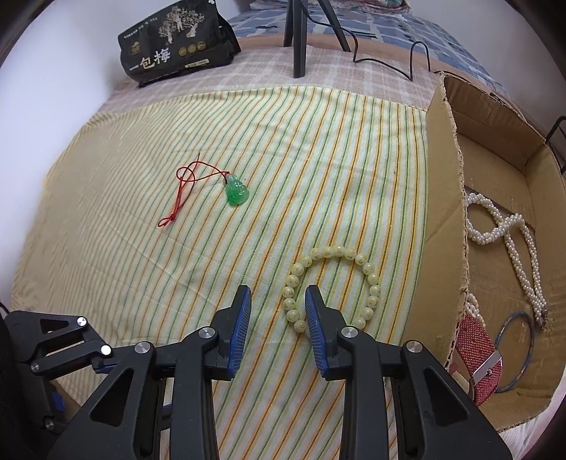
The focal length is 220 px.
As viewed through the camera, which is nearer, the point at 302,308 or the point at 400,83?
the point at 302,308

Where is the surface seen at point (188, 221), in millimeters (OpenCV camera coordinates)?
(-71, -11, 160)

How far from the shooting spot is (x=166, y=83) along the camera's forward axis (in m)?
0.283

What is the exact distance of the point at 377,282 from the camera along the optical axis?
122mm

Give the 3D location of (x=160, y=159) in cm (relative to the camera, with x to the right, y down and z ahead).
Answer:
(-12.5, -8.0, 19.7)

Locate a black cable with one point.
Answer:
(411, 63)

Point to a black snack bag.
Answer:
[176,45]

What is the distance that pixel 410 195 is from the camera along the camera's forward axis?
0.141 meters

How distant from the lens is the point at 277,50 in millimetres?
272

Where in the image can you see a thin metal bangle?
(518, 353)

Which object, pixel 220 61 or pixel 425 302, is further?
pixel 220 61

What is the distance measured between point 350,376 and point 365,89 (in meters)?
0.271

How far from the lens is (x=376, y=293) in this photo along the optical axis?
12.0 cm

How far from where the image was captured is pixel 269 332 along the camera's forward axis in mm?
124

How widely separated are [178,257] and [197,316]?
47mm

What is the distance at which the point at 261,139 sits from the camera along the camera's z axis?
0.595ft

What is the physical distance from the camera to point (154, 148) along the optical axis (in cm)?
20.7

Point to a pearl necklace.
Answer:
(497, 230)

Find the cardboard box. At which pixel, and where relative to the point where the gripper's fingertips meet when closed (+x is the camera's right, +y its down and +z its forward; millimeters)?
(439, 212), offset (94, -50, -26)

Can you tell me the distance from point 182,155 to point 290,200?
0.124 meters

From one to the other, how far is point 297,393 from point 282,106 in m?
0.247

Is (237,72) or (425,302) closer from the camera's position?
(425,302)

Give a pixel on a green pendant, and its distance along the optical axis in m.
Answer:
(236,191), 0.163 m
